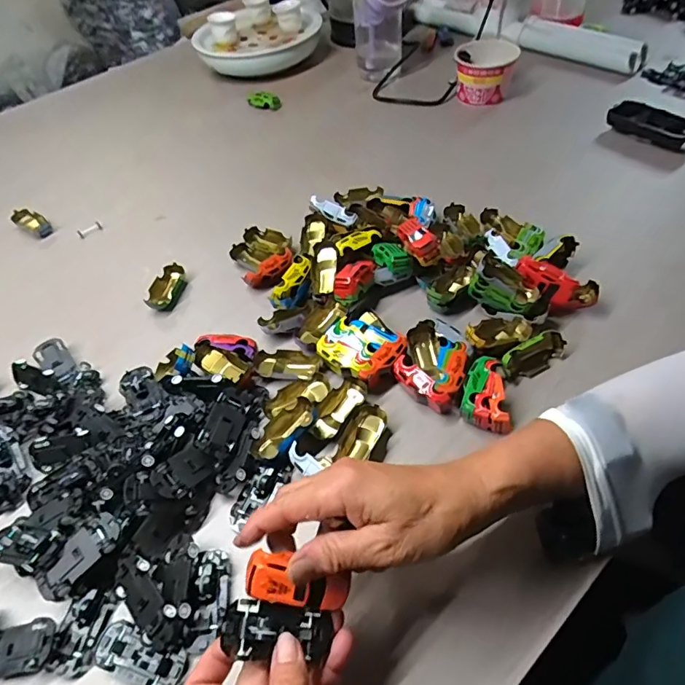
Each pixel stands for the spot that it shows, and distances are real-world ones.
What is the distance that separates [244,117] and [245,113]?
1.1 centimetres

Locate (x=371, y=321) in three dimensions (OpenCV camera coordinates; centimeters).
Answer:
(3.0, -2.2, 49.3)

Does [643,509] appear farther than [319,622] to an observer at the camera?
Yes

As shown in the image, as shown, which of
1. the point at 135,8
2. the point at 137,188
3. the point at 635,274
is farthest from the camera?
the point at 135,8

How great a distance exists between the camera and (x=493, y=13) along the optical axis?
0.859 metres

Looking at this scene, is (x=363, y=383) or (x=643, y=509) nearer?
(x=643, y=509)

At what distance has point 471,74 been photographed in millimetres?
724

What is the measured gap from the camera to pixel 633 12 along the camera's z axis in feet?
2.518

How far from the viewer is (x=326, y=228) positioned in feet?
2.008

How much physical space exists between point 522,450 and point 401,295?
26.2 cm

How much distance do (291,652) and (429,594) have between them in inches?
4.40

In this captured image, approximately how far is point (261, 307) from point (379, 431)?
20.3 centimetres

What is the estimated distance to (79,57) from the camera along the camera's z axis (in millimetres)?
1872

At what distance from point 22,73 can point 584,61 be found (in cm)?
193.1

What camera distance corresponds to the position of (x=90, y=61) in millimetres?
1894

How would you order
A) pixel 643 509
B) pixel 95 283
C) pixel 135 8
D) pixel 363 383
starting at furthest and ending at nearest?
pixel 135 8
pixel 95 283
pixel 363 383
pixel 643 509

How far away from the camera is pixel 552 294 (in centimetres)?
47.4

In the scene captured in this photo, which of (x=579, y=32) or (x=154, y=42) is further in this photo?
(x=154, y=42)

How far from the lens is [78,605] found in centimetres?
34.4

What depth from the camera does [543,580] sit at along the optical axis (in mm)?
334

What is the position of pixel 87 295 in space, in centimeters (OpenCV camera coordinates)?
(-30.9, -5.7, 58.3)

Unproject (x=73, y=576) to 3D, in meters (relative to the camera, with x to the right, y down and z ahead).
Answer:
(-0.192, 0.167, 0.345)

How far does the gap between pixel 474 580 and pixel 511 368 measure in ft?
0.627
